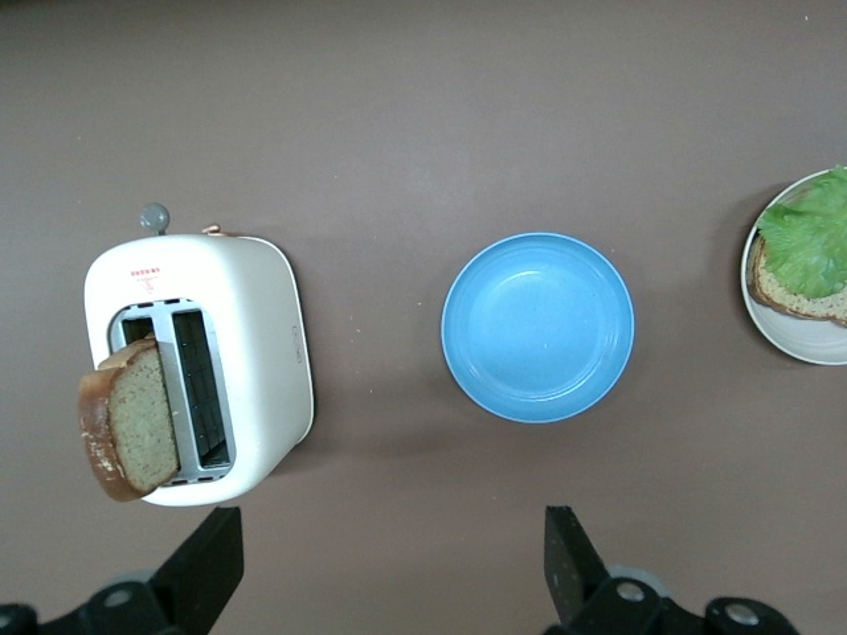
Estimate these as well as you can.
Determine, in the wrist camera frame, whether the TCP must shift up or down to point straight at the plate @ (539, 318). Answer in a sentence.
As shown by the wrist cam, the gripper reaches the plate @ (539, 318) in aim by moving up.
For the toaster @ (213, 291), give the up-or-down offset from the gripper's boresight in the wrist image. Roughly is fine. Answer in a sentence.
The gripper-frame vertical offset from the gripper line to the toaster comes out to 7 cm up.
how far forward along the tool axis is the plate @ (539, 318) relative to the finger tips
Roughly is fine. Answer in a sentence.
Counting only the direction the gripper points, the plate @ (539, 318) is ahead of the jaw tips by 39 cm.
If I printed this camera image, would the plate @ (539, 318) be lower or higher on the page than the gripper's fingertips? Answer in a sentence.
In the camera image, the plate @ (539, 318) appears higher than the gripper's fingertips.
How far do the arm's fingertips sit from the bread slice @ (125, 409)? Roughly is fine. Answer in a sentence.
The separation between the fingertips and the bread slice @ (125, 409) measures 28 cm.
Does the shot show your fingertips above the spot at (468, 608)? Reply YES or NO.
YES.
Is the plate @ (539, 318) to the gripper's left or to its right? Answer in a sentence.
For alignment with the plate @ (539, 318), the direction of travel is right.
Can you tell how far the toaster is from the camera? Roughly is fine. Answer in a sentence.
The depth of the toaster is 40 cm.
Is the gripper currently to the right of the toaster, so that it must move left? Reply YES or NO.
YES
